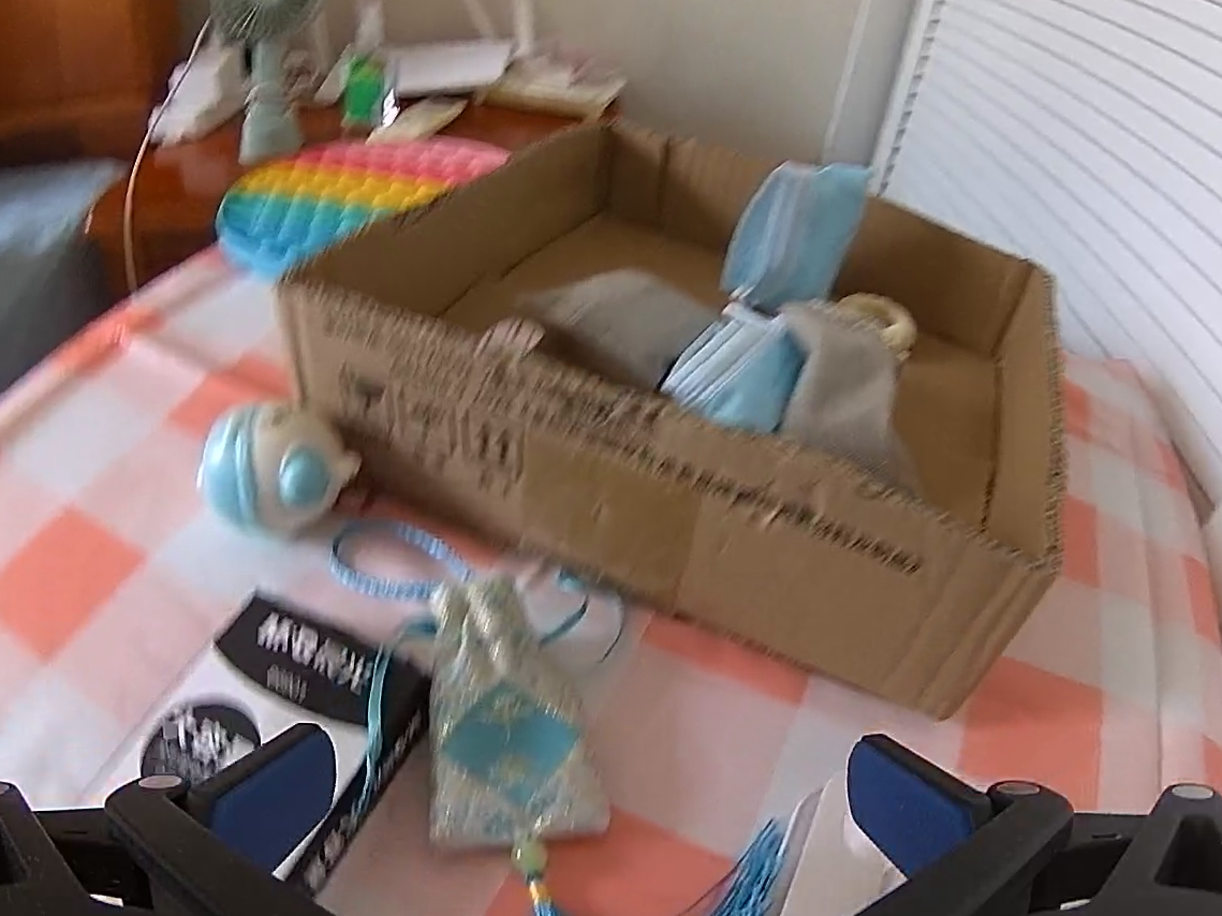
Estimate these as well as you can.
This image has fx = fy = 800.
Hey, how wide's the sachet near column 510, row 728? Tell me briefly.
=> The sachet near column 510, row 728: about 4.1 cm.
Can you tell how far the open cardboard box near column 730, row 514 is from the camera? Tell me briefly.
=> Approximately 21.9 cm.
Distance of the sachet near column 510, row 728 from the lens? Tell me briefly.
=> Depth: 21.1 cm.
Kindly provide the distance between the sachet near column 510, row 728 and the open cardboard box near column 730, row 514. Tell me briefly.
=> Roughly 8.4 cm in a straight line.
